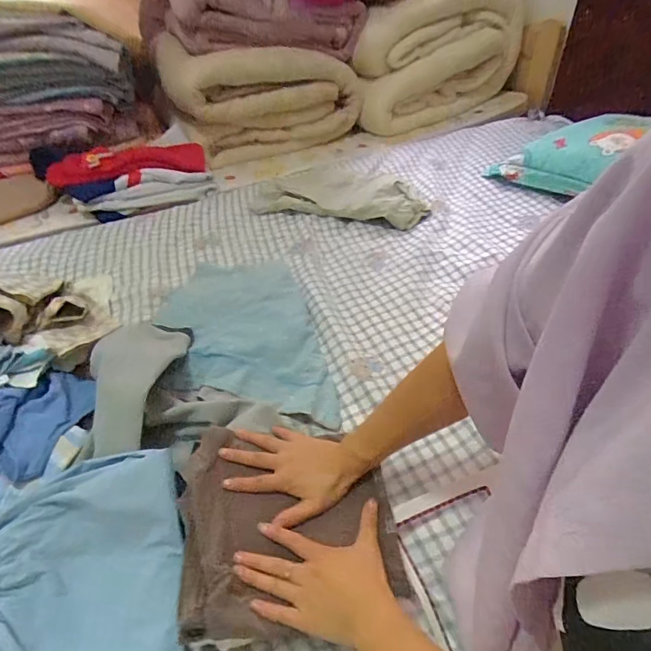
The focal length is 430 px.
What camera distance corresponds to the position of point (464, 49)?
1.276m

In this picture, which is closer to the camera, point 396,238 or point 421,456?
point 421,456

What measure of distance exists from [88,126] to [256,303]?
32.63 inches

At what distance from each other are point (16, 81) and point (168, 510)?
1177 mm

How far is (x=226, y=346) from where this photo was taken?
2.042 ft

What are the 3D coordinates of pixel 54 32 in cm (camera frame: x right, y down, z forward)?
(-64.0, -69.0, 101.5)

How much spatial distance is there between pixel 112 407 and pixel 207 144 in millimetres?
890

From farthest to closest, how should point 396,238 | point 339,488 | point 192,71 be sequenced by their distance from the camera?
1. point 192,71
2. point 396,238
3. point 339,488

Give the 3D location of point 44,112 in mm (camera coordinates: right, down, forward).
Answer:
(-727, -552, 1109)

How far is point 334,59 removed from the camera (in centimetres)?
116.1

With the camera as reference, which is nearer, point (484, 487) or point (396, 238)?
point (484, 487)

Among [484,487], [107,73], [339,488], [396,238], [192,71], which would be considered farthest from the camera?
[192,71]

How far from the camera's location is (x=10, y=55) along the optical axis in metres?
1.019

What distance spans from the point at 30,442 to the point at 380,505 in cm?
42.1

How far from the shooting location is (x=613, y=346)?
0.622ft

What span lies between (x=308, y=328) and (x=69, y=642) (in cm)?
45.6

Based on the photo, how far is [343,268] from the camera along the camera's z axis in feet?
2.686

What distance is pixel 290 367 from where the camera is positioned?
61.6cm

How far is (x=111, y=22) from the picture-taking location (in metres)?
1.231

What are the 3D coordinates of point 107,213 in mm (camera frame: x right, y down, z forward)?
(-523, -269, 1028)

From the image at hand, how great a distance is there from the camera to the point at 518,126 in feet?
3.998

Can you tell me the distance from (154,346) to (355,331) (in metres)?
0.301

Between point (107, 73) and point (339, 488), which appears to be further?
point (107, 73)
